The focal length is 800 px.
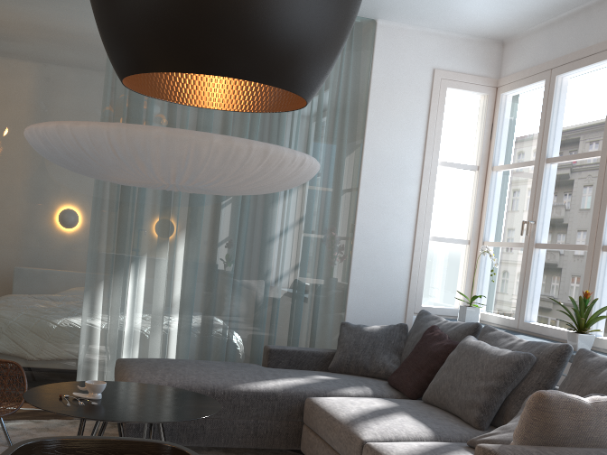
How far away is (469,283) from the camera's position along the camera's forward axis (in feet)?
19.1

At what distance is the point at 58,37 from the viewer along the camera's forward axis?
201 inches

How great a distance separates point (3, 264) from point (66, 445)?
3331 millimetres

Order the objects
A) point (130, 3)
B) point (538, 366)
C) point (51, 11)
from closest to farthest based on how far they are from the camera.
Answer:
point (130, 3), point (538, 366), point (51, 11)

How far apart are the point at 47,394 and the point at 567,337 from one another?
268cm

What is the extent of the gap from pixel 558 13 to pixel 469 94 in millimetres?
38554

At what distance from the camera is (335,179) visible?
557 centimetres

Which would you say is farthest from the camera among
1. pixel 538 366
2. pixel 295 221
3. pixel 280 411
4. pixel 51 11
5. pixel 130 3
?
pixel 295 221

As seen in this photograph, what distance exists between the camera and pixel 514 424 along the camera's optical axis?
10.6 feet

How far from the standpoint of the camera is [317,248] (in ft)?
18.2

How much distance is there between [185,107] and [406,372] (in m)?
2.22

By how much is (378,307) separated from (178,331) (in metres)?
1.43

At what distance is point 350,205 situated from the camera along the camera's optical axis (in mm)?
5594

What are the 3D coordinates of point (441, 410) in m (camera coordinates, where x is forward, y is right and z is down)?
(4.08, 0.72, 0.95)

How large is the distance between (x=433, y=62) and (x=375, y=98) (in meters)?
0.49

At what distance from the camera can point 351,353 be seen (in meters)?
5.03

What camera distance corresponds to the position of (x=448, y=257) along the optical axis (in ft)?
109

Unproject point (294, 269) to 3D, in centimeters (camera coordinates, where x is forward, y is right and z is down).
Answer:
(549, -7, 29)

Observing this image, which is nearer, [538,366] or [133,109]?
[538,366]

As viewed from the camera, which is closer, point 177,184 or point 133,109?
point 177,184

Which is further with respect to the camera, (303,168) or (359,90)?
(359,90)

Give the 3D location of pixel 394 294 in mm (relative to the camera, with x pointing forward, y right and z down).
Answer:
(5681, 646, 479)

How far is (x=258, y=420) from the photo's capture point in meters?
4.26
